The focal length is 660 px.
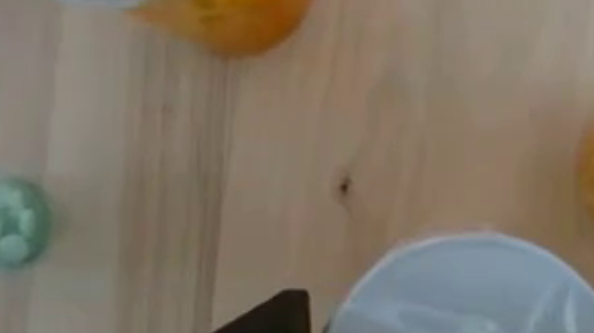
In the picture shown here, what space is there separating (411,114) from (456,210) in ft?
0.083

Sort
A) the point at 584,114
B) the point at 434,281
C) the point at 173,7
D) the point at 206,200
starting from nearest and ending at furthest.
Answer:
the point at 434,281 < the point at 173,7 < the point at 584,114 < the point at 206,200

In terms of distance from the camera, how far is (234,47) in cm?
15.5

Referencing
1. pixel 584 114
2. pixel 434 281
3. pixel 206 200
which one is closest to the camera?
pixel 434 281

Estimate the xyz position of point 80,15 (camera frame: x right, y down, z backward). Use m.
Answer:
(-0.051, -0.037, -0.177)

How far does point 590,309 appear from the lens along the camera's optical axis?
8.1cm

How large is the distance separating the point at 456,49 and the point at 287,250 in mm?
63

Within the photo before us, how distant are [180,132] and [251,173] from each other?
0.066ft

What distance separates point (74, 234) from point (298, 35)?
0.074 m

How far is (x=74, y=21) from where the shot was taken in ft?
0.583

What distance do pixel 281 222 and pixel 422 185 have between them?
3.5 centimetres

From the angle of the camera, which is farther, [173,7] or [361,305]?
[173,7]

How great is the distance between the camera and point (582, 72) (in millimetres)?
148

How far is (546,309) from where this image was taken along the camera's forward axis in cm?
8.2

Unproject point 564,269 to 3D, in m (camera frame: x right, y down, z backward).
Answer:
(0.035, 0.014, -0.082)

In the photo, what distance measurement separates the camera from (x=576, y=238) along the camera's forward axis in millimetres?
147

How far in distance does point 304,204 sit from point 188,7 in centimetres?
5.8

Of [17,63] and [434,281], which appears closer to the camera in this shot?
[434,281]

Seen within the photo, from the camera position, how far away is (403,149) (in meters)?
0.157

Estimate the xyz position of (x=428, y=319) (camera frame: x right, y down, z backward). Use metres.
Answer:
(0.018, 0.021, -0.086)

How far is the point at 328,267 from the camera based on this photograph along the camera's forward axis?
0.526 feet

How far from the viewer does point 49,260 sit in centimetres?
17.7
